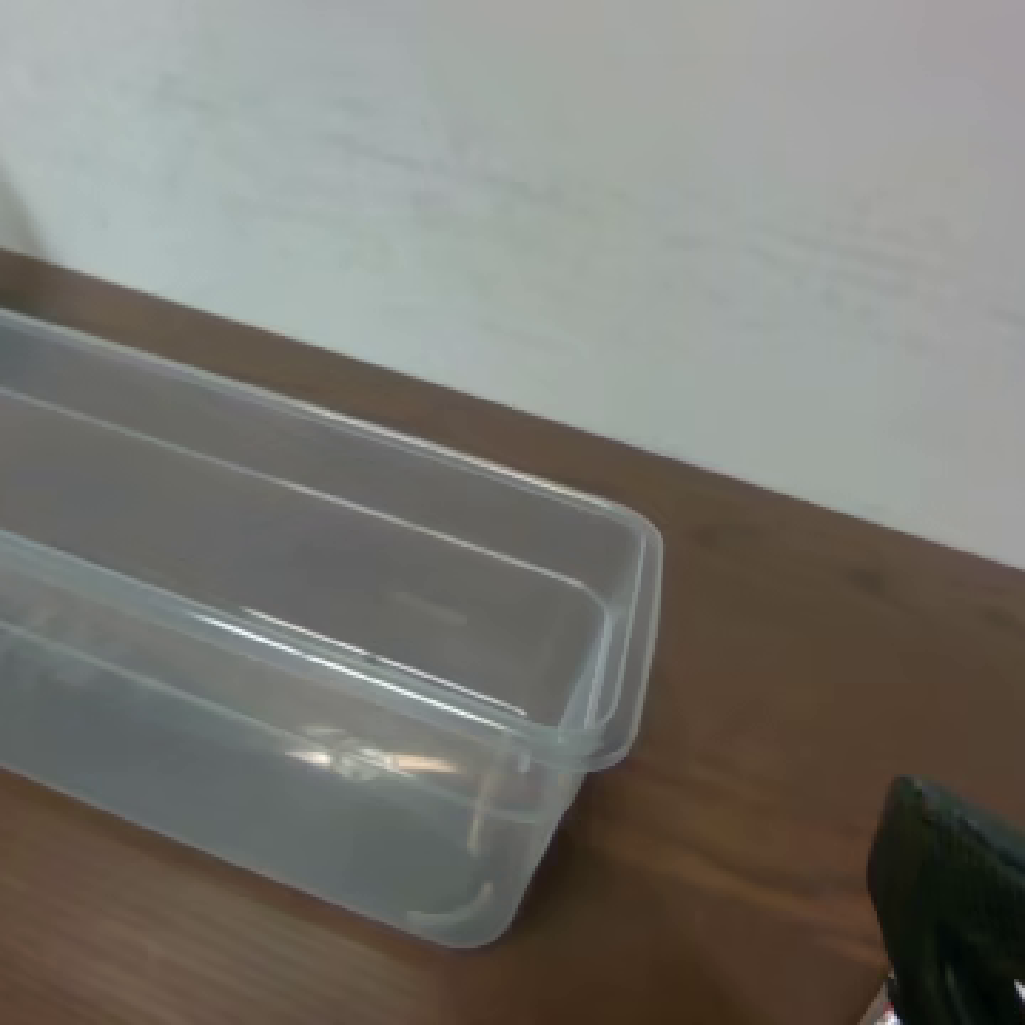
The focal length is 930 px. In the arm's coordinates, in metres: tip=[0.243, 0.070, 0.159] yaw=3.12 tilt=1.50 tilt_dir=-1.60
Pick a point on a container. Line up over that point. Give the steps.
Container: pixel (374, 730)
Where the gripper would land: below the image
Gap right in the image ≈ 0.002 m
Gap up in the image ≈ 0.114 m
Image right, in the arm's axes = (cos(yaw), sin(yaw)) = (cos(3.12), sin(3.12)) = (-1.000, 0.022)
Image up, in the arm's axes = (-sin(yaw), cos(yaw)) = (-0.022, -1.000)
Move = gap right · image right + gap up · image up = 0.002 · (-1.000, 0.022) + 0.114 · (-0.022, -1.000) = (-0.005, -0.114) m
Goal = tip + move = (0.243, 0.070) + (-0.005, -0.114) = (0.238, -0.044) m
Length of the move = √((-0.005)² + (-0.114)²) = 0.114 m
Lined up to begin with (within 0.02 m)? 0.114 ≥ 0.02, so no
